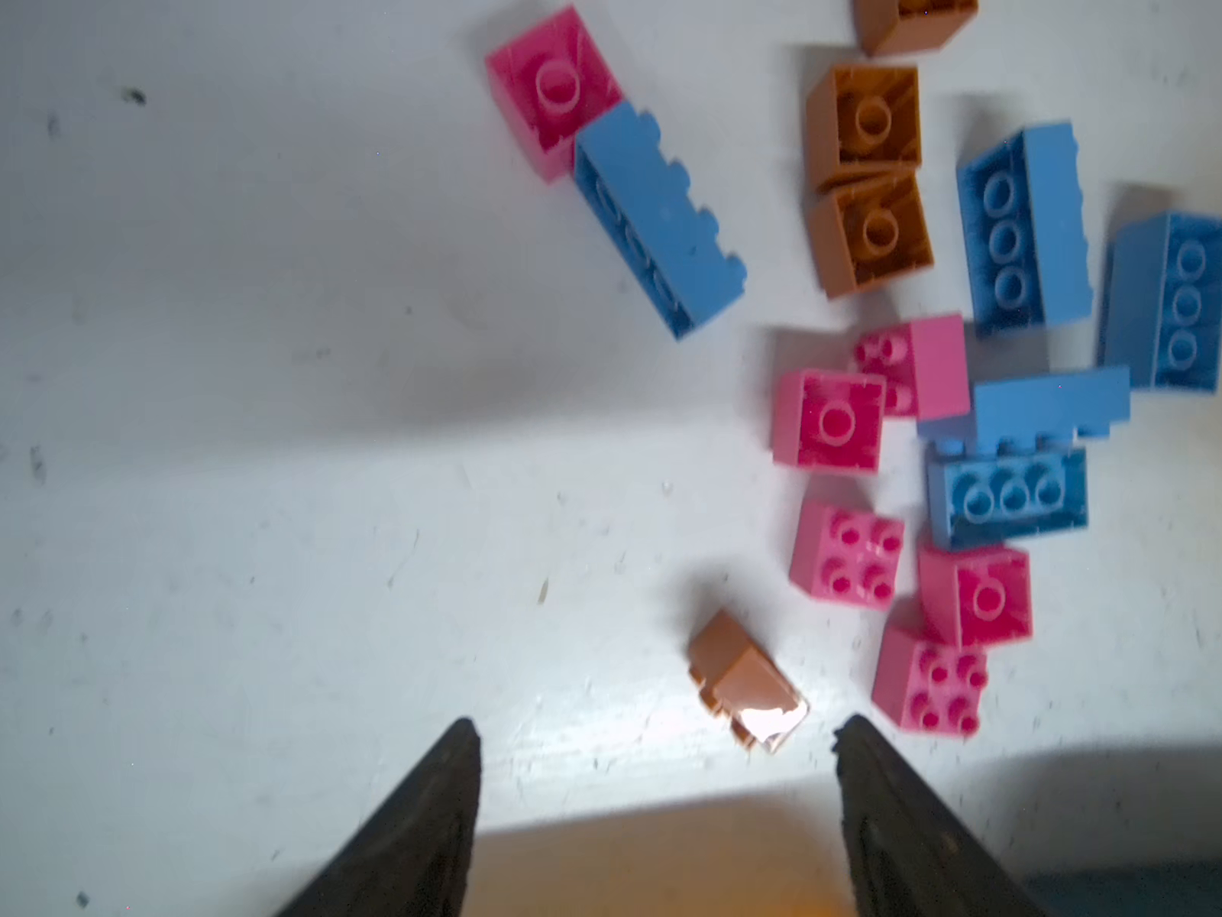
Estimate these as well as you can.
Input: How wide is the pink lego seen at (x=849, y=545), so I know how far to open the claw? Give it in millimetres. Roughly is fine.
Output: approx. 37 mm
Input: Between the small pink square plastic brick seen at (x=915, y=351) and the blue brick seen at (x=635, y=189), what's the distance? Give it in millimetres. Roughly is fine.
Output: approx. 102 mm
